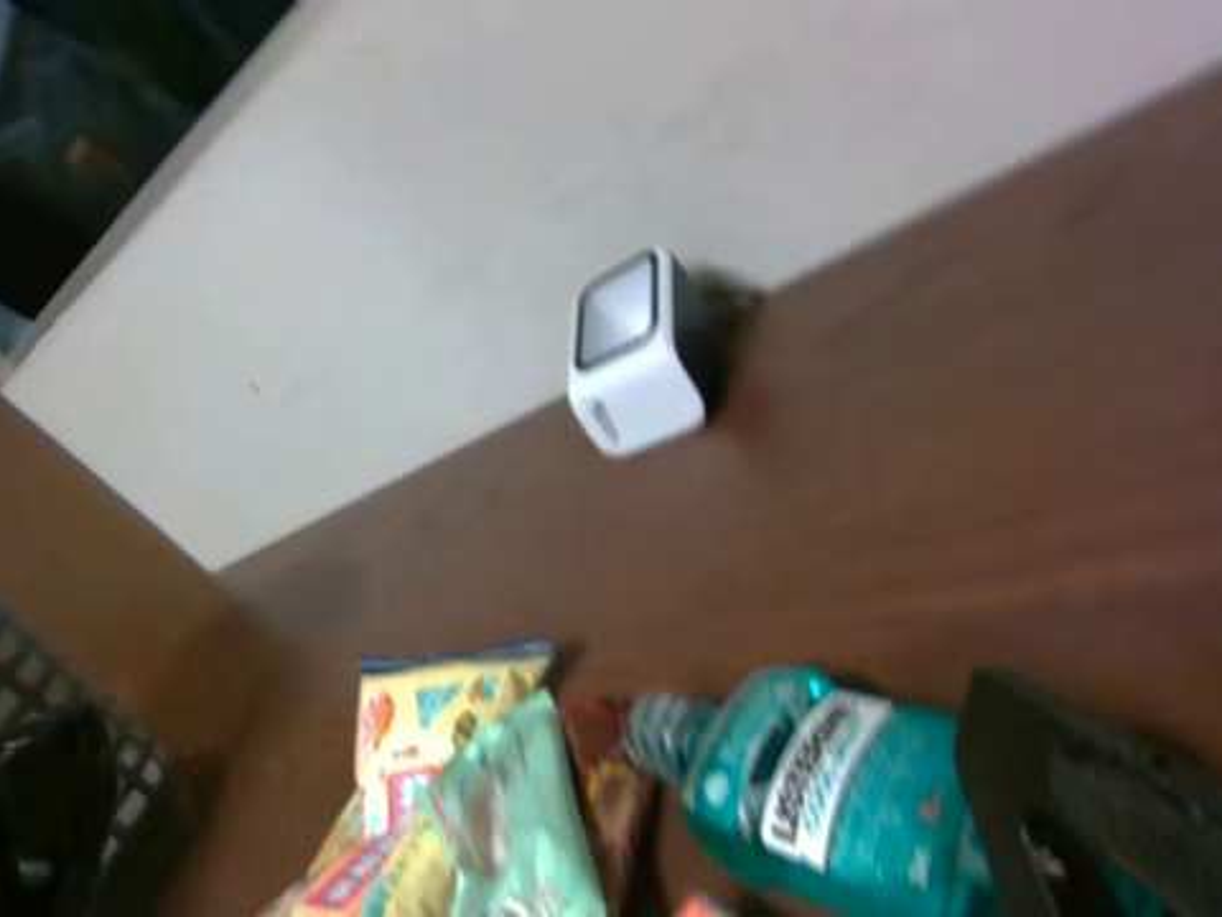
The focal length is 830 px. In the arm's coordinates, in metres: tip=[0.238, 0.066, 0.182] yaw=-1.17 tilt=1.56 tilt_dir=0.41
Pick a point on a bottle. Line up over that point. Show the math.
Bottle: pixel (815, 780)
Spot straight below the gripper: below the picture
Gap right in the picture: about -0.010 m
Gap up in the picture: about 0.117 m
Picture right, in the arm's axes = (cos(yaw), sin(yaw)) = (cos(-1.17), sin(-1.17)) = (0.390, -0.921)
Picture up, in the arm's axes = (-sin(yaw), cos(yaw)) = (0.921, 0.390)
Move = gap right * picture right + gap up * picture up = -0.010 * (0.390, -0.921) + 0.117 * (0.921, 0.390) = (0.104, 0.055) m
Target = tip + move = (0.238, 0.066) + (0.104, 0.055) = (0.342, 0.121) m
Distance to move = sqrt(0.104^2 + 0.055^2) = 0.118 m
Lined up to begin with (within 0.02 m)? 0.118 >= 0.02, so no
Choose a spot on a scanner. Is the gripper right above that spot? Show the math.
Scanner: pixel (640, 355)
Spot straight below the gripper: below the picture
Gap right in the picture: about -0.001 m
Gap up in the picture: about 0.422 m
Picture right, in the arm's axes = (cos(yaw), sin(yaw)) = (cos(-1.17), sin(-1.17)) = (0.390, -0.921)
Picture up, in the arm's axes = (-sin(yaw), cos(yaw)) = (0.921, 0.390)
Move = gap right * picture right + gap up * picture up = -0.001 * (0.390, -0.921) + 0.422 * (0.921, 0.390) = (0.388, 0.166) m
Target = tip + move = (0.238, 0.066) + (0.388, 0.166) = (0.626, 0.232) m
Distance to move = sqrt(0.388^2 + 0.166^2) = 0.422 m
Lined up (within 0.02 m)? 0.422 >= 0.02, so no
